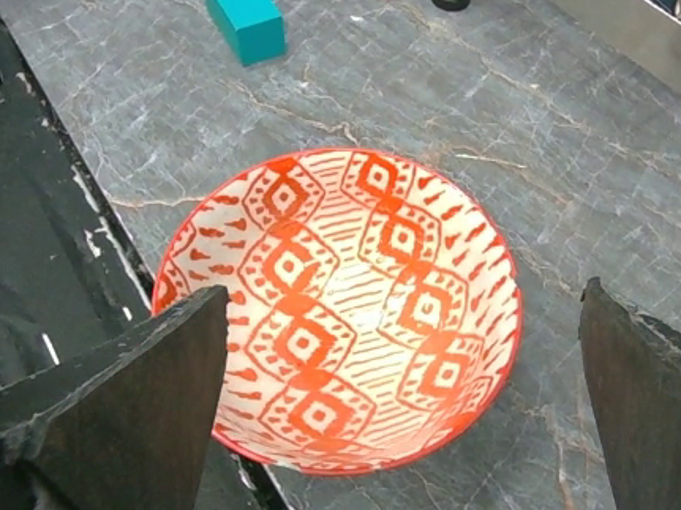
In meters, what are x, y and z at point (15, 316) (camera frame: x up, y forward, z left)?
(-0.023, 0.278, 0.125)

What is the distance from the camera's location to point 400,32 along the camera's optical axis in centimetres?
36.8

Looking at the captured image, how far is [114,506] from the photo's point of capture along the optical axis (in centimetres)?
9.6

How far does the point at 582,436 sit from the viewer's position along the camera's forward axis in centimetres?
25.2

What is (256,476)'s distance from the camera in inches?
9.99

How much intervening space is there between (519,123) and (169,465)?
10.53 inches

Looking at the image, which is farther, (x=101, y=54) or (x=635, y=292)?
(x=101, y=54)

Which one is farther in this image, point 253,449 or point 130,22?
point 130,22

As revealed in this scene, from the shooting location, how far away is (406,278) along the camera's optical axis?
0.879ft

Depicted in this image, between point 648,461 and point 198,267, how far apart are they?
171 mm

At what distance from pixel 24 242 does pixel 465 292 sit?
0.601ft

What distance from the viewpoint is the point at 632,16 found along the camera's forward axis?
279 millimetres

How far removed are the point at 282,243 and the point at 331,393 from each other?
60 mm

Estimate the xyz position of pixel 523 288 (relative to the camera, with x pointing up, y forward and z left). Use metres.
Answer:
(-0.014, 0.285, -0.078)

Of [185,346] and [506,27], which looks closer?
[185,346]

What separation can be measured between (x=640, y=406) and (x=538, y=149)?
0.237m

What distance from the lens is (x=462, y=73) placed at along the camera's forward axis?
352 millimetres

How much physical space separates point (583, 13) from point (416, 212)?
0.134 meters

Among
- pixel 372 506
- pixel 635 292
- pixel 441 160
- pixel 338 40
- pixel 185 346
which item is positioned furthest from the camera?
pixel 338 40

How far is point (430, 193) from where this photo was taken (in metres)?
0.247

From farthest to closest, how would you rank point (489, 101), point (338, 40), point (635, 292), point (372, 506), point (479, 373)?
1. point (338, 40)
2. point (489, 101)
3. point (635, 292)
4. point (372, 506)
5. point (479, 373)

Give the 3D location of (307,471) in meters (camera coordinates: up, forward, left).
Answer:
(-0.059, 0.192, 0.008)

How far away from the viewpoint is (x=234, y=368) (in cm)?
24.8
